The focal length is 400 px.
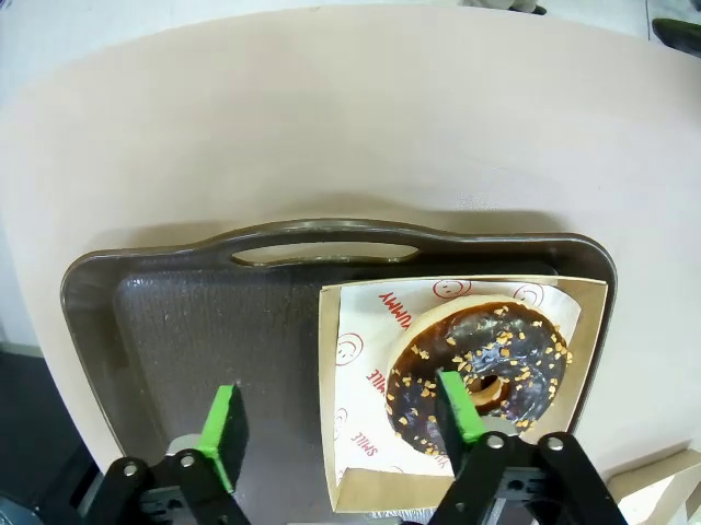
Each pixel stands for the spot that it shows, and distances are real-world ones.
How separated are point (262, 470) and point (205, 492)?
183 millimetres

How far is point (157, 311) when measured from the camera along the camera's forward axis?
19.8 cm

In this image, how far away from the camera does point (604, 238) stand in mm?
185

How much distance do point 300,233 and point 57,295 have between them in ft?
0.590

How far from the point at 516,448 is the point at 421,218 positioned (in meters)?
0.117

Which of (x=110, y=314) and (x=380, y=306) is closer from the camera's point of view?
(x=380, y=306)

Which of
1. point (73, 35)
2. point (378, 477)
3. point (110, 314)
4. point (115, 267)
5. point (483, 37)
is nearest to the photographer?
point (483, 37)

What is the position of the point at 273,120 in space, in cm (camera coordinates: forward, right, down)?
(16.9, -3.4, -6.6)

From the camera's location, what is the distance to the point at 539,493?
0.273 ft

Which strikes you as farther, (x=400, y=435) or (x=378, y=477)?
(x=378, y=477)

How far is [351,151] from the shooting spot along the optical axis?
6.84 inches

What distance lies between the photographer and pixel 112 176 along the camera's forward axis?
0.583 feet

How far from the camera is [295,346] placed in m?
0.204

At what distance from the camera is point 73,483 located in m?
0.738

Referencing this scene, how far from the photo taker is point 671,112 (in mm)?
158

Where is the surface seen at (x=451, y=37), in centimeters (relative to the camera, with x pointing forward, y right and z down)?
(15.4, 4.6, -10.4)

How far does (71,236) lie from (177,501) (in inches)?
7.04

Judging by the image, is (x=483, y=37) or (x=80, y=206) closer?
(x=483, y=37)

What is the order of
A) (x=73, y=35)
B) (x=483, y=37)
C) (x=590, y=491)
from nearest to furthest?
(x=590, y=491) < (x=483, y=37) < (x=73, y=35)

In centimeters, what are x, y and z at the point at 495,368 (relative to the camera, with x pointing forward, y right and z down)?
(16.2, 6.4, 4.4)

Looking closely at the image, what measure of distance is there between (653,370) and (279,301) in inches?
10.20

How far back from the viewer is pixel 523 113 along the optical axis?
0.165 m

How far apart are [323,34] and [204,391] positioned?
201mm
